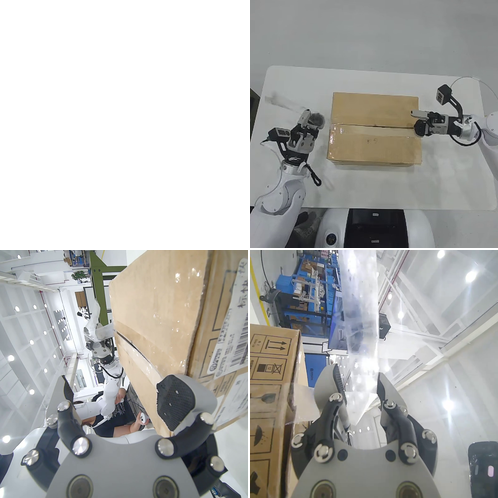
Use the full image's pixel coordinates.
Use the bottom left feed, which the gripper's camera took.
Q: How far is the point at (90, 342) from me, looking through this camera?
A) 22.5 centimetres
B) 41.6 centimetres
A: B
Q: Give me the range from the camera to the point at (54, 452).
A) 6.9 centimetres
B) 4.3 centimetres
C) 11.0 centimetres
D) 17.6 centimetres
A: A
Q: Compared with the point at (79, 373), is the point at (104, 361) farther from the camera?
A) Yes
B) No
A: B
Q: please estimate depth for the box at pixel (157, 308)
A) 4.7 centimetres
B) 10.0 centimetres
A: B
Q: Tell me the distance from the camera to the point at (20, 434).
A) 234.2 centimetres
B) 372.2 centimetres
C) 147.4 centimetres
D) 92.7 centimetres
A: B
